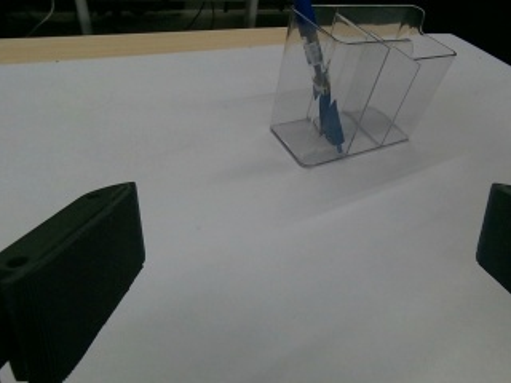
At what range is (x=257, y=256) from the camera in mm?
212

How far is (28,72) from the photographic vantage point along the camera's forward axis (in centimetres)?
31.8

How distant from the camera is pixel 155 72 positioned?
34.5cm

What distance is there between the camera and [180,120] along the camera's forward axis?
29.7 cm

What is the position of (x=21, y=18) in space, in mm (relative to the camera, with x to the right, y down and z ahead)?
(-991, -738, 1566)

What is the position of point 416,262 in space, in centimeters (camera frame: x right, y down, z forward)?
(10.6, 4.7, 22.0)

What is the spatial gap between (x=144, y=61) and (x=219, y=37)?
0.475 feet

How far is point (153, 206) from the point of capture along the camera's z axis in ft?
0.753

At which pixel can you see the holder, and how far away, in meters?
[372,102], 0.255 meters

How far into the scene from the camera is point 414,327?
188 mm

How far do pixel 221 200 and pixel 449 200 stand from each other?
182 mm

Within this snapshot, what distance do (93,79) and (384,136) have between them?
26.4 cm

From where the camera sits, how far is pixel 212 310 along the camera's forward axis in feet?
0.608

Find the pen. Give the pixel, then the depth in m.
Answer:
[325,96], 0.232 m

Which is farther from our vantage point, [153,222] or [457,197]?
[457,197]

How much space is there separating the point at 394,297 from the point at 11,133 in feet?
0.932

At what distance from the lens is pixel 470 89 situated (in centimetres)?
41.9

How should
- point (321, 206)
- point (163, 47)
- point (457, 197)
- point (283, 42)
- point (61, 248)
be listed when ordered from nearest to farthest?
1. point (61, 248)
2. point (321, 206)
3. point (457, 197)
4. point (163, 47)
5. point (283, 42)

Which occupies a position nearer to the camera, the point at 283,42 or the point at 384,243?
the point at 384,243
